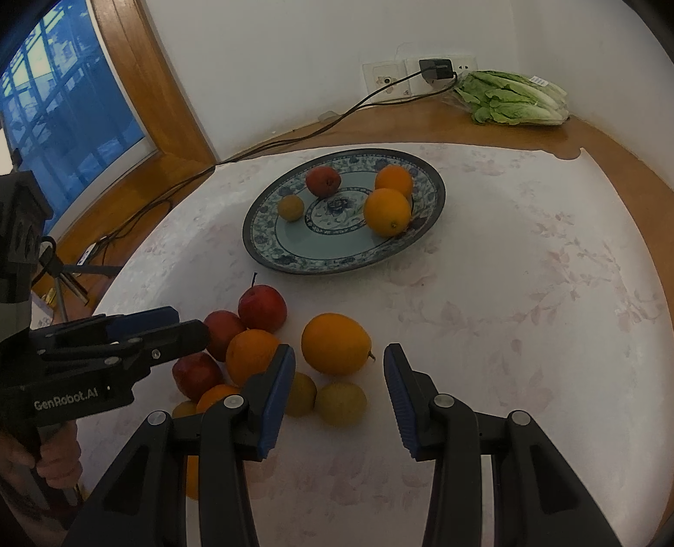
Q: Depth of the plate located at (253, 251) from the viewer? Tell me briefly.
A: Maybe 20.2 cm.
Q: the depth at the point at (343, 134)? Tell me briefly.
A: Around 38.6 cm.
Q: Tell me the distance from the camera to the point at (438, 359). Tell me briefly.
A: Somewhere near 13.1 cm.
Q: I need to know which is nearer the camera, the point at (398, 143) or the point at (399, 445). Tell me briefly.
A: The point at (399, 445) is nearer the lens.
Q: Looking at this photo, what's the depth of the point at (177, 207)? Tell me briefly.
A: 36.8 cm, roughly.
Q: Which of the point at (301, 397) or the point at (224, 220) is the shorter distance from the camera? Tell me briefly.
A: The point at (301, 397).
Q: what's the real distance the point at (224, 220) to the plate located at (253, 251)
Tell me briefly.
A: Looks like 11.3 cm.
